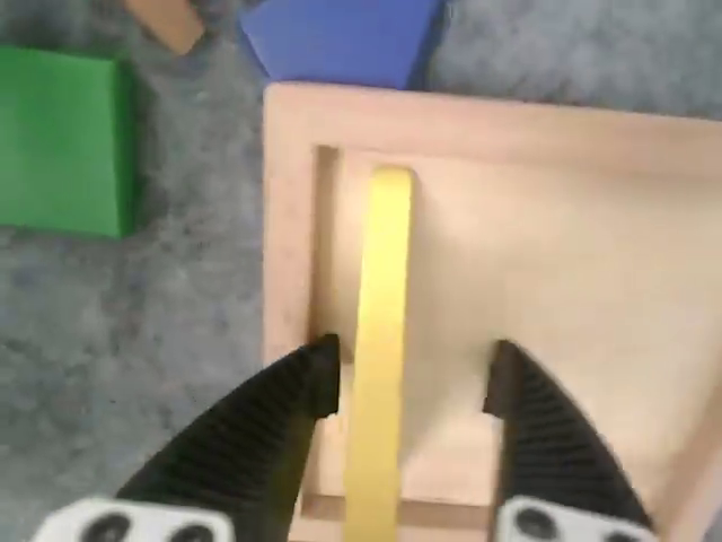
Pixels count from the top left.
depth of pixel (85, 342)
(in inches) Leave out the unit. 5.7
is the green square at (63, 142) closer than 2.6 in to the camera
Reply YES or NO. NO.
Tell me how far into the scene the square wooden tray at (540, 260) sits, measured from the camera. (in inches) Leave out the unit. 4.9
